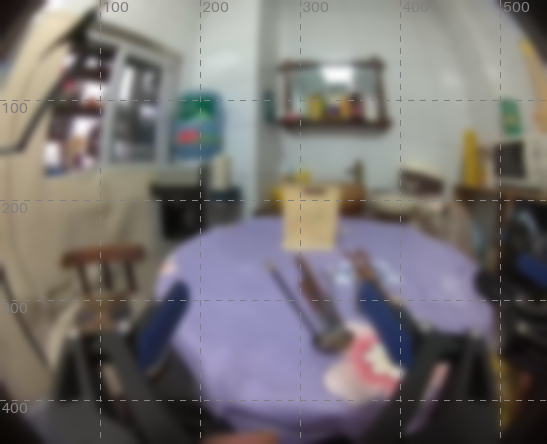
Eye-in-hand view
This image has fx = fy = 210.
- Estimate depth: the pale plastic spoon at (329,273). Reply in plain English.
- Estimated at 37.5 cm.
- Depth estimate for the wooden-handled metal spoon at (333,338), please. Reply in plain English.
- It's roughly 19.1 cm from the lens.
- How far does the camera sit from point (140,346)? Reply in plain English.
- The depth is 5.6 cm.
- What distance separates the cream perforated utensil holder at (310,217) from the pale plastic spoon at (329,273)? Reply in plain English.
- 15.8 cm or so.
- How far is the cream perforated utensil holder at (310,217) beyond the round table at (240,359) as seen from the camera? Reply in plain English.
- Roughly 31.1 cm.
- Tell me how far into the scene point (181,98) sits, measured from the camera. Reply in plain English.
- Looks like 91.2 cm.
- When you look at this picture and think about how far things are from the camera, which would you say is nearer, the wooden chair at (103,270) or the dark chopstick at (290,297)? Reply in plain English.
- The dark chopstick is closest.
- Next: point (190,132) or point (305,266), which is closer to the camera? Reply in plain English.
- Pretty sure it's point (305,266).
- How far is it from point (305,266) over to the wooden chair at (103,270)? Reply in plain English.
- Roughly 53.4 cm.
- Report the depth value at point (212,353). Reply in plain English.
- The camera is 18.2 cm from point (212,353).
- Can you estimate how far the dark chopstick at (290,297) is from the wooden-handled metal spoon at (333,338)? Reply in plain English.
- approx 11.3 cm
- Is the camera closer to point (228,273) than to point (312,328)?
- no
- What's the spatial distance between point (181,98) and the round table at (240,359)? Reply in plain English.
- About 118.0 cm, straight-line.
